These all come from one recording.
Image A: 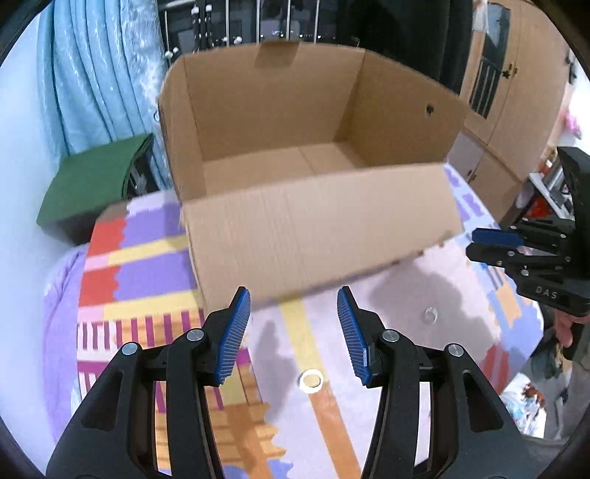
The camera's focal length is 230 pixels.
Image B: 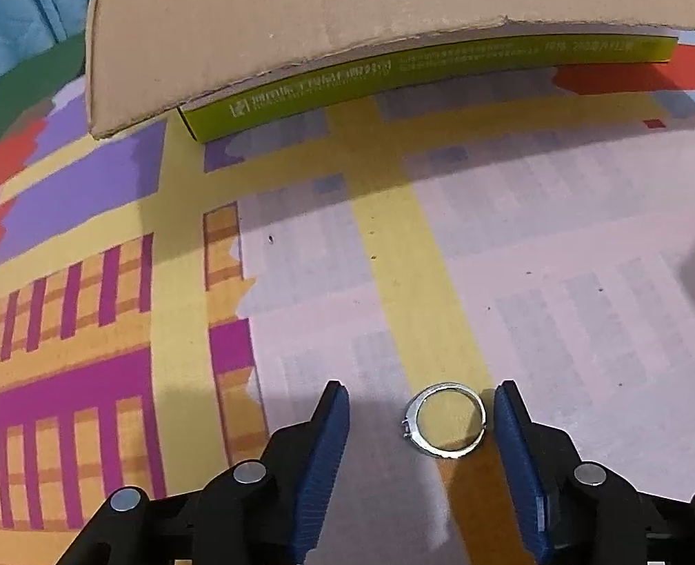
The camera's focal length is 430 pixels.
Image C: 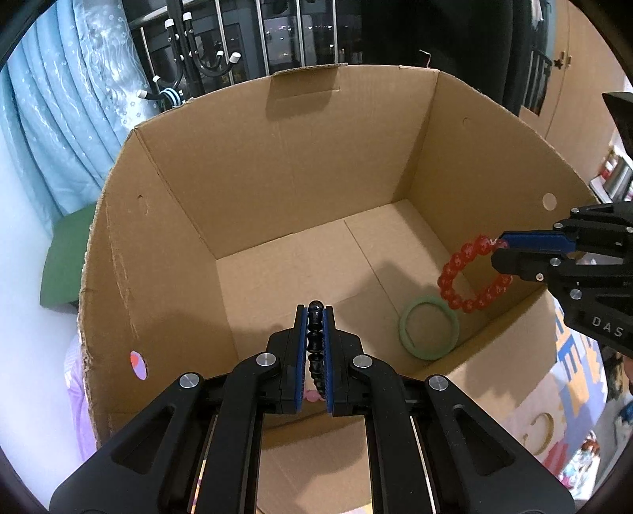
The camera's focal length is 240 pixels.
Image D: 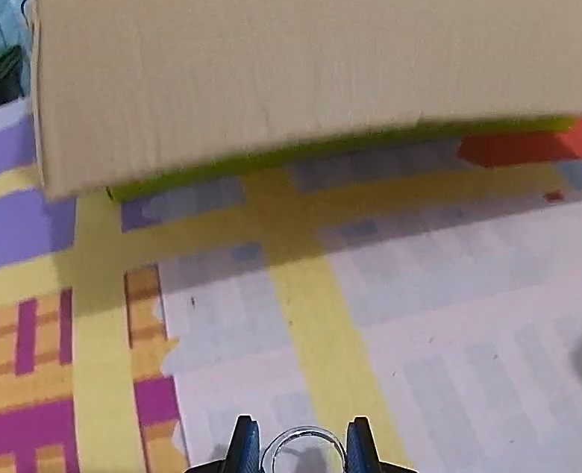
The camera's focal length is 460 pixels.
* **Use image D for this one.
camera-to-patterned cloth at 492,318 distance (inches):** 7.0
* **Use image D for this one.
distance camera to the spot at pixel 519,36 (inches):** 6.2
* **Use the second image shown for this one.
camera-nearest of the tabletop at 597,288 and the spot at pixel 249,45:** spot at pixel 249,45
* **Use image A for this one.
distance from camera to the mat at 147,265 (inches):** 10.6
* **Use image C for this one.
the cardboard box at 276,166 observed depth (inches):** 9.2
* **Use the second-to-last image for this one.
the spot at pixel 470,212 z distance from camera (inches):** 9.3
